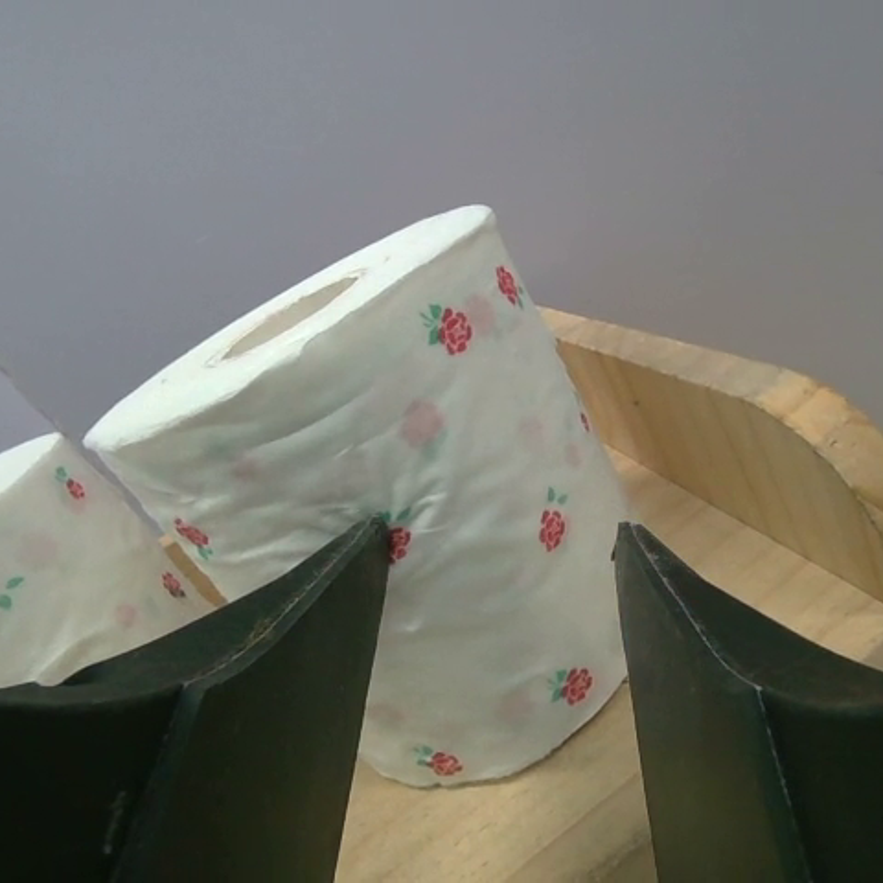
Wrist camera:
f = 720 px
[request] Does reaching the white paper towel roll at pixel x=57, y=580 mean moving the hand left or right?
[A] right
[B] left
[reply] [B]
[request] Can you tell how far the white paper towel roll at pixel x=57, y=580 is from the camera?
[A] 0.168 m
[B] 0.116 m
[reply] [A]
